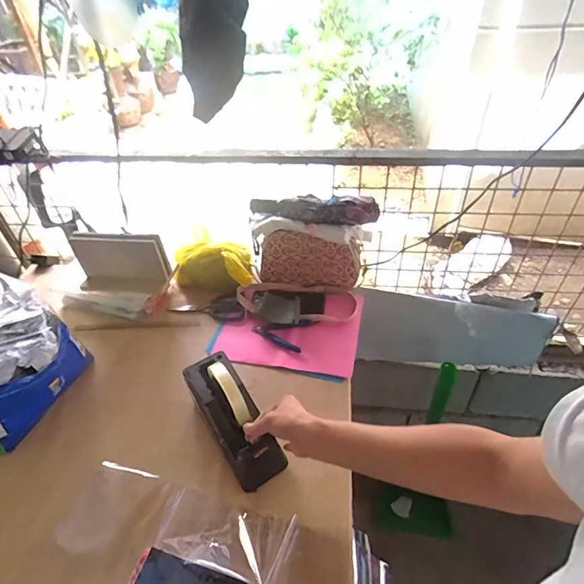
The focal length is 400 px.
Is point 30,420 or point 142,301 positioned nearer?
point 30,420

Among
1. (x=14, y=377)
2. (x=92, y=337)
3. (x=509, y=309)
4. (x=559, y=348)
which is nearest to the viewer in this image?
(x=14, y=377)

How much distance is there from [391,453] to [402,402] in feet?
2.89

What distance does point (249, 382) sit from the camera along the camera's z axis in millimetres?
764

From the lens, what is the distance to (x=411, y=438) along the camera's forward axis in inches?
17.44

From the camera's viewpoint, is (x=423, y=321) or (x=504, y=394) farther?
(x=504, y=394)

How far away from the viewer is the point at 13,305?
24.05 inches

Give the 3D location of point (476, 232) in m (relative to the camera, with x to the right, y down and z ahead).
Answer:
(0.433, -0.139, 0.944)

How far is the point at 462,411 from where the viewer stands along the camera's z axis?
1284mm

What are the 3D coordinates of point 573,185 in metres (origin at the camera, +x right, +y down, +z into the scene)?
(0.593, -0.225, 0.847)

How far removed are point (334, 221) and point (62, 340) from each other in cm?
56.6

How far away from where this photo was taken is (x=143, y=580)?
1.573 ft

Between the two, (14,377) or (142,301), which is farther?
(142,301)

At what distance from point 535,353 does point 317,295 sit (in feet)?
2.29

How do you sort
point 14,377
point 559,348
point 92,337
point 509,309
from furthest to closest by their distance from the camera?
point 559,348
point 509,309
point 92,337
point 14,377

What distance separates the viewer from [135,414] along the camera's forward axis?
0.71 m

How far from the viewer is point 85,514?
624 mm

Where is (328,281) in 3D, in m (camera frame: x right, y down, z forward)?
(0.083, -0.024, 0.924)

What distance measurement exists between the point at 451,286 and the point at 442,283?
0.03 meters

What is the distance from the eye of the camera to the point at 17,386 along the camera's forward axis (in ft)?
2.04

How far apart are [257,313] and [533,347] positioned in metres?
0.80

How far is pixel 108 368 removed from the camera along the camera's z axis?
0.79m

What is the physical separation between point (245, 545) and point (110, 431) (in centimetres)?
33.0
